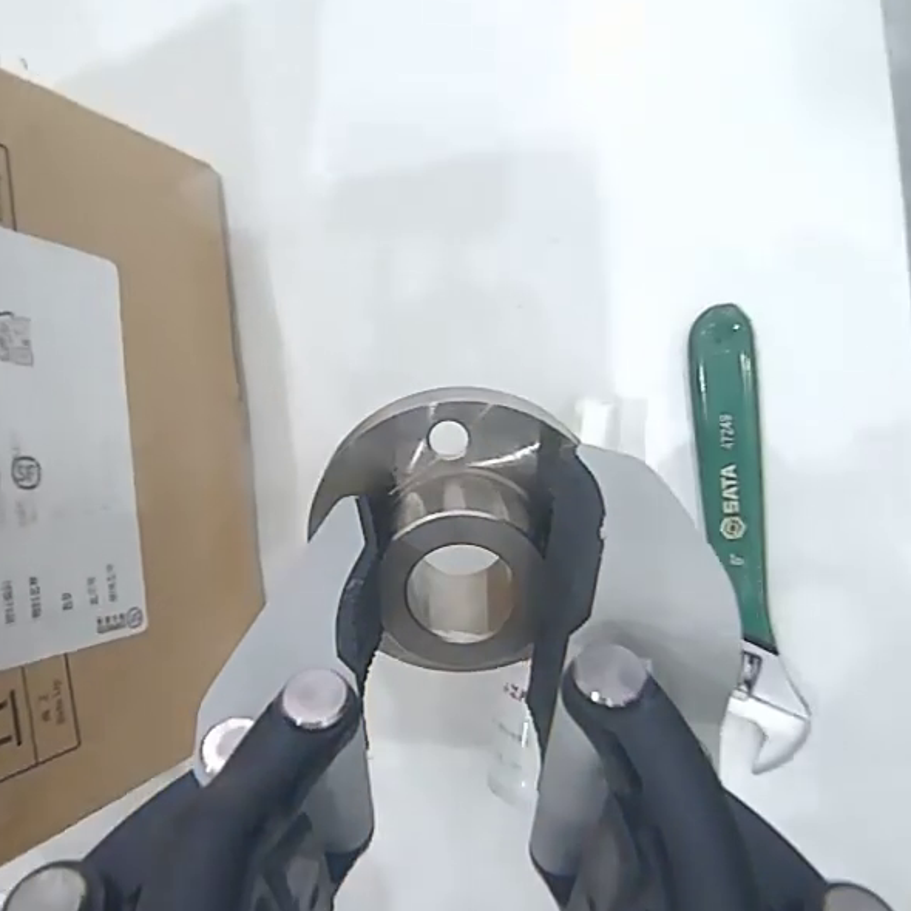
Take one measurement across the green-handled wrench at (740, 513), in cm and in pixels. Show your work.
Physical span: about 15.2 cm
Opposite edges: (710, 308), (778, 764)
Span in the image = sqrt((778 - 710)^2 + (764 - 308)^2) = 461 px
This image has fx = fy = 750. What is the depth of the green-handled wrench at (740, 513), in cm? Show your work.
Depth = focal length * physical span / span in the image = 750 * 15.2 / 461 = 24.7 cm
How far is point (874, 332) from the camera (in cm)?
22.7
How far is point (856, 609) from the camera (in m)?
0.237
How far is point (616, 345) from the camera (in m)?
0.259
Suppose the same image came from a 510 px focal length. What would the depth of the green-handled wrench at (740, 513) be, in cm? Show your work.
Depth = focal length * physical span / span in the image = 510 * 15.2 / 461 = 16.8 cm
